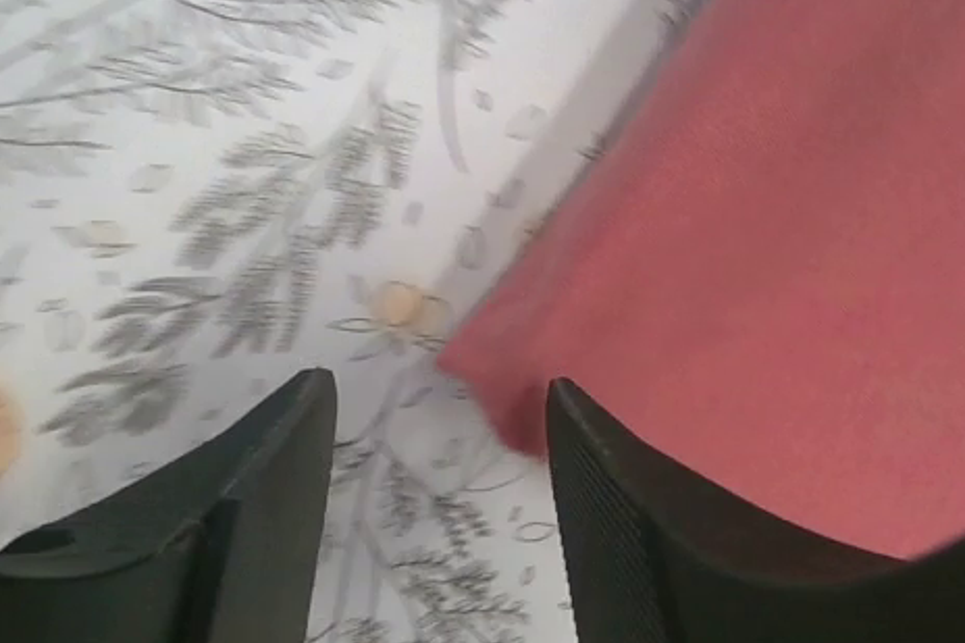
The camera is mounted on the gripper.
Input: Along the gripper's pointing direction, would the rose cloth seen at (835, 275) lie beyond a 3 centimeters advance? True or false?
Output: true
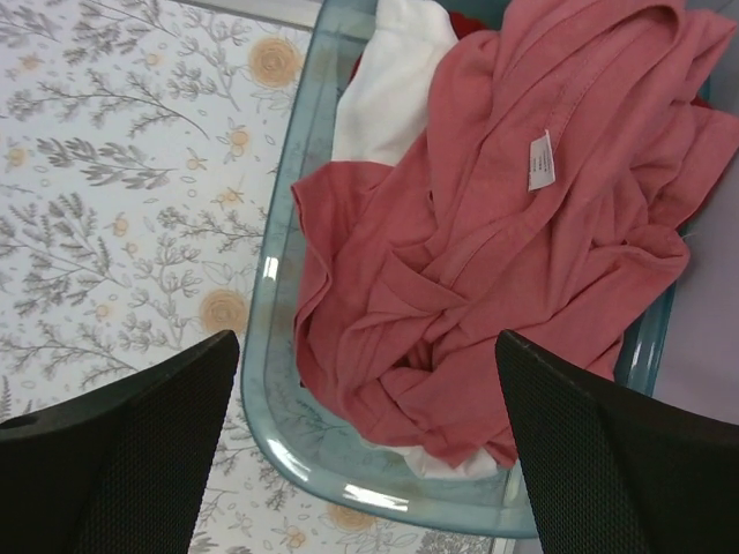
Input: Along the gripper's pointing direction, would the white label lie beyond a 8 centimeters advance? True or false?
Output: true
